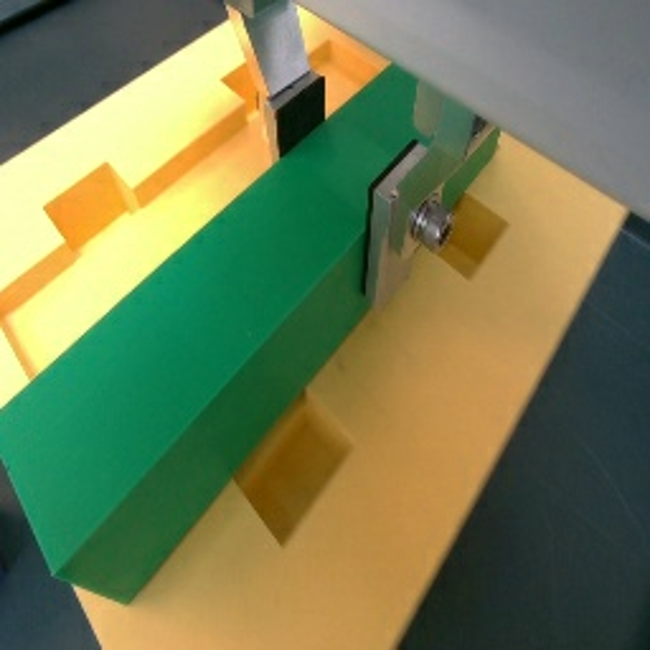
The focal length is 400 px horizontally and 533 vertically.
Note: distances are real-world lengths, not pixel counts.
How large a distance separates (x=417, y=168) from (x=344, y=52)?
156mm

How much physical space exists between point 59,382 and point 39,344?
7.8 cm

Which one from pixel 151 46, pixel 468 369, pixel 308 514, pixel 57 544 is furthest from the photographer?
pixel 151 46

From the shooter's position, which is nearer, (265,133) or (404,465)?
(404,465)

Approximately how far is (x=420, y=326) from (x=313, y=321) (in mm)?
51

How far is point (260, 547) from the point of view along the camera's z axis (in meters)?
0.12

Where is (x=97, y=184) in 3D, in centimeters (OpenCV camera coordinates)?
(-10.7, -5.2, 19.2)

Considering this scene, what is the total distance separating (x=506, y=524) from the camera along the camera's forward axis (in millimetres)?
169

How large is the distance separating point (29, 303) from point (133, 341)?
100mm

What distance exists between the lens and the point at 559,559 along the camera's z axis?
0.16 metres

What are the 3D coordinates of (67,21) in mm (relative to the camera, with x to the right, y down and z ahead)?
(-227, -207, 356)

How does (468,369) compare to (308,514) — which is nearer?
(308,514)

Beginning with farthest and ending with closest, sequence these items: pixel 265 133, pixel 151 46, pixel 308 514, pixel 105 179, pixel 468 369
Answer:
pixel 151 46 → pixel 265 133 → pixel 105 179 → pixel 468 369 → pixel 308 514

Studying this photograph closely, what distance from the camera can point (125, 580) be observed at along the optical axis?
100mm

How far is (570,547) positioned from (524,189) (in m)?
0.12

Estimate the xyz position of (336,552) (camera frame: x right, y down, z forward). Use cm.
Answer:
(0.5, 5.0, 11.5)

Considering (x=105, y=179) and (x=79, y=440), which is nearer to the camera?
(x=79, y=440)

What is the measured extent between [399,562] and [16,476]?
0.10m

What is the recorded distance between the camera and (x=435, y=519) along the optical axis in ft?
0.39

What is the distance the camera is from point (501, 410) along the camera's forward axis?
0.13 m

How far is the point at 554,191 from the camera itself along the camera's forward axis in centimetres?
17.8

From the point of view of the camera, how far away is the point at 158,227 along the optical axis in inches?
7.27

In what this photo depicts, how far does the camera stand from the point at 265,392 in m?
0.11
